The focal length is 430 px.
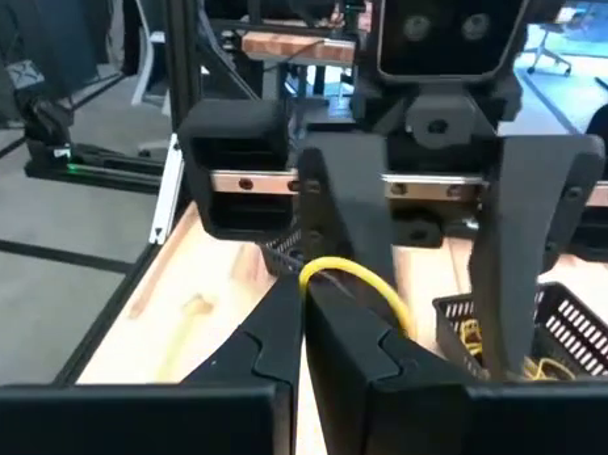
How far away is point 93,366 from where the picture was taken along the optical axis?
0.392 metres

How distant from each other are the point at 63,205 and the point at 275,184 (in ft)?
6.943

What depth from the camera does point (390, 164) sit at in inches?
6.52

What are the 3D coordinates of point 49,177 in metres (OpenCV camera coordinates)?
(-0.408, -0.080, 0.650)

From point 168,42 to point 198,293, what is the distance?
11.84 inches

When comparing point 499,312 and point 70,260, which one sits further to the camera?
point 70,260

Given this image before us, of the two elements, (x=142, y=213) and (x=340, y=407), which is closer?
(x=340, y=407)

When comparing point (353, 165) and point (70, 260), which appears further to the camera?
point (70, 260)

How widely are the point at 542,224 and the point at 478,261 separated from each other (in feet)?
0.099

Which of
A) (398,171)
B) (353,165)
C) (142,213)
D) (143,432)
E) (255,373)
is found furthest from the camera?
(142,213)

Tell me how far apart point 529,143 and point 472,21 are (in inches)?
1.75

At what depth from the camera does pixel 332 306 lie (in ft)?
0.283

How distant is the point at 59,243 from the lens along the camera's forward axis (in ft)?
5.668

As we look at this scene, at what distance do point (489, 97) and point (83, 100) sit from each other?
134.11 inches

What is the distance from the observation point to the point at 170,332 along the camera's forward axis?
434 millimetres

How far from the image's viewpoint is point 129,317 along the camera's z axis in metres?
0.443

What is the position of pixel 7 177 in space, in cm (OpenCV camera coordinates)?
(-155.0, -26.1, 210.1)

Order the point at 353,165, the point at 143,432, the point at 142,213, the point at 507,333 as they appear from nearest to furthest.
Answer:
1. the point at 143,432
2. the point at 507,333
3. the point at 353,165
4. the point at 142,213

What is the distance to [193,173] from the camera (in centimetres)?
16.4

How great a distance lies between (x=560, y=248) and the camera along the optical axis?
14.7cm

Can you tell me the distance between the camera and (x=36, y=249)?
168.5 cm

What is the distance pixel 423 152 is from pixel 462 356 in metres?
0.290

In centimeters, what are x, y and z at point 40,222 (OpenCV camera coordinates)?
(-119.1, -2.4, 183.1)
